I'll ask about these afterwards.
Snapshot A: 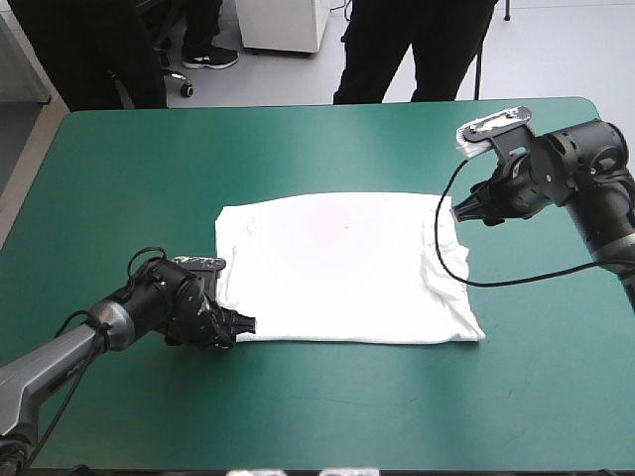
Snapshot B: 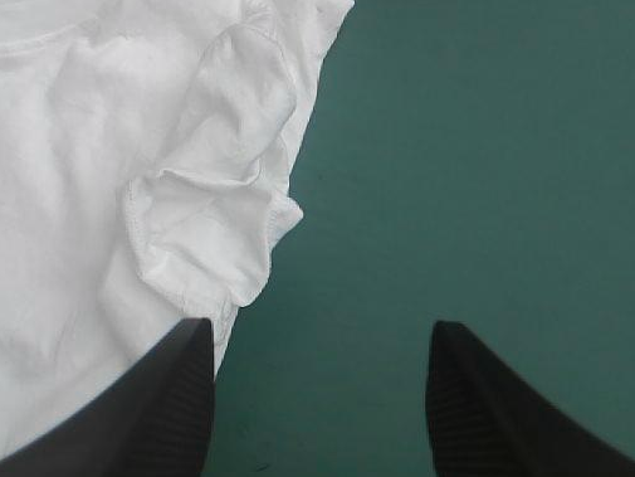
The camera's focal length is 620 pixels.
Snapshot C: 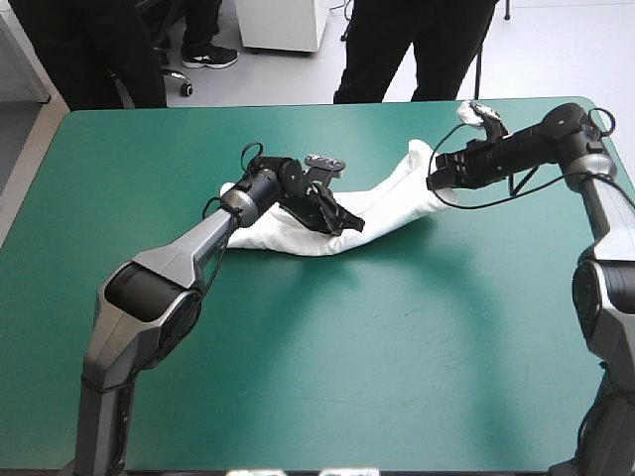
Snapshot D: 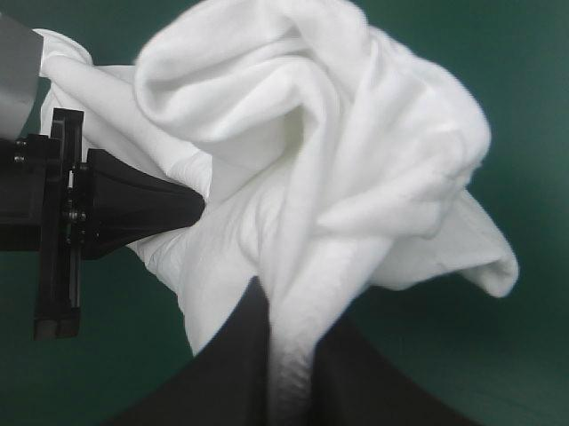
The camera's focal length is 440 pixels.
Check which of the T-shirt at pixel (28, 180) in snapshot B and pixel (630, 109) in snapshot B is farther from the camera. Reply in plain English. Pixel (630, 109) in snapshot B is the more distant one.
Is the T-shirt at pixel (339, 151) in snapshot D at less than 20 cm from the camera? yes
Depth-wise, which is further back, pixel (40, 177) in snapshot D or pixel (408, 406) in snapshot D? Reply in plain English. Pixel (40, 177) in snapshot D is further.
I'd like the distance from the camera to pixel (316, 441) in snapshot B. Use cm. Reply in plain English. Estimated at 33.3 cm.
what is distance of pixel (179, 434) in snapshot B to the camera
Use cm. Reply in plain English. The camera is 9.8 cm from pixel (179, 434) in snapshot B.
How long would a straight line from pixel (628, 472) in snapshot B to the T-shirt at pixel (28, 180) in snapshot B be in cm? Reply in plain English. That's roughly 30.1 cm.
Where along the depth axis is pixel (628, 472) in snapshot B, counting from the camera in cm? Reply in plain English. 7.4 cm from the camera.
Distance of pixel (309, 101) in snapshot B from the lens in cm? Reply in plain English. It's about 33.5 cm away.
